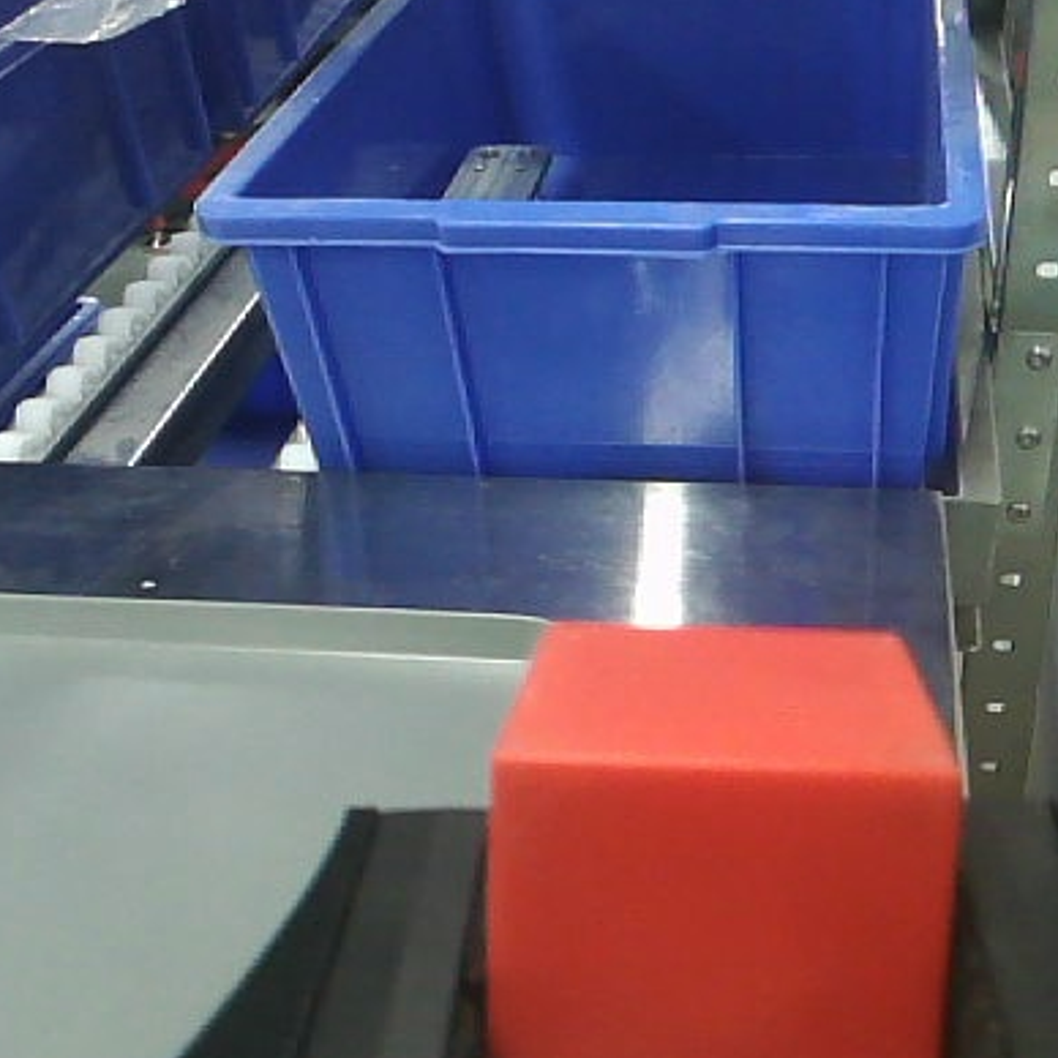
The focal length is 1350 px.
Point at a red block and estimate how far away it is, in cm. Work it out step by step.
Position in the image: (726, 827)
Opposite edges: (488, 890), (951, 909)
Size in the image = √((951 - 488)² + (909 - 890)²) = 463 px
True size ≈ 3.3 cm
Depth = focal length × true size / size in the image = 1350 × 3.3 / 463 = 9.6 cm
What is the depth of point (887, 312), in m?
0.62
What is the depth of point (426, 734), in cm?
49.6
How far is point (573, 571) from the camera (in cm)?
59.9
